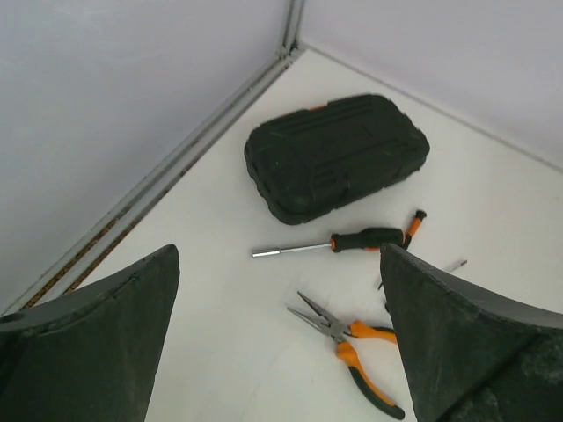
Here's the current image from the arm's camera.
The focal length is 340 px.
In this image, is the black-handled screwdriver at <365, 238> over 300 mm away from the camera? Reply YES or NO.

YES

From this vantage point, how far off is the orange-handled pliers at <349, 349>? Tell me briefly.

362 mm.

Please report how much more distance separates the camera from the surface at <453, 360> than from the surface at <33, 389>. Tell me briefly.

Around 22 mm, I think.

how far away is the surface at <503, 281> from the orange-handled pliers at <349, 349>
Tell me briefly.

Approximately 251 mm.

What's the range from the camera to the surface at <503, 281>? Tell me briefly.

Depth: 457 mm.

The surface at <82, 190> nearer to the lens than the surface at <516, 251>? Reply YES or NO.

YES

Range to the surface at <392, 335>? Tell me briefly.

The depth is 383 mm.

